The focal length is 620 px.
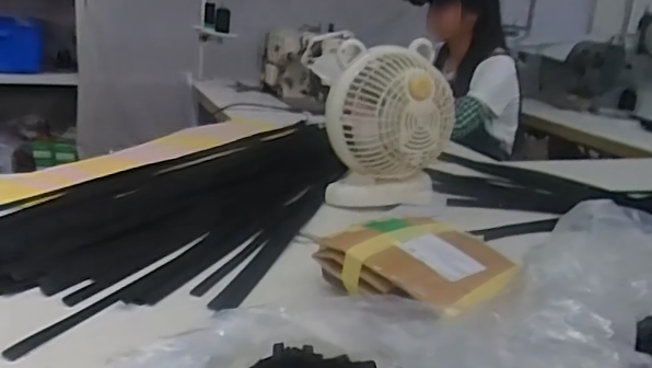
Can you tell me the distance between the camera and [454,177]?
1421 millimetres

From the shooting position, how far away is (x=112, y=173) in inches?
43.33

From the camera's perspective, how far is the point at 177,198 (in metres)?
1.008

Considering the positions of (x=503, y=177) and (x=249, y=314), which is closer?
(x=249, y=314)

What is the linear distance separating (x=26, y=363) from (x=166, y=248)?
272 millimetres

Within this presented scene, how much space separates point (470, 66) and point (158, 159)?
1132 mm

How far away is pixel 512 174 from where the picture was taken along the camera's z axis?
4.351 ft

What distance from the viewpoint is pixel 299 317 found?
23.74 inches

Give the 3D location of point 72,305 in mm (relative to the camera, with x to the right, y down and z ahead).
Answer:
(-276, 132, 680)

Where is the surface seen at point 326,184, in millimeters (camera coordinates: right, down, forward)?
(1, 1, 1097)

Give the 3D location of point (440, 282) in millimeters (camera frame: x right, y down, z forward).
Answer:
(125, 107, 681)

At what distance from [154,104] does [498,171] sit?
1.747 metres

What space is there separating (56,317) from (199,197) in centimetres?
40.2

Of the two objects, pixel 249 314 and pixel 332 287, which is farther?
pixel 332 287

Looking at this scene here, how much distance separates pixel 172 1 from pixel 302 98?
0.757 m

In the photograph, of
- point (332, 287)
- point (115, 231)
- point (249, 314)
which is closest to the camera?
point (249, 314)

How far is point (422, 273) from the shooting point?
27.16 inches

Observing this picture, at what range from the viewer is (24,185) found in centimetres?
101.1

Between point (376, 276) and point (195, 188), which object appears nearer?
point (376, 276)

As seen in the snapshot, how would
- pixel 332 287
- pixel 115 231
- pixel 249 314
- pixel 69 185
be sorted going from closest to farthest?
pixel 249 314 → pixel 332 287 → pixel 115 231 → pixel 69 185

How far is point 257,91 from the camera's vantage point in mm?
2230

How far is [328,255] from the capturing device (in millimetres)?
721

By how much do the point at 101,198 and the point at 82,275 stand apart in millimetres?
251
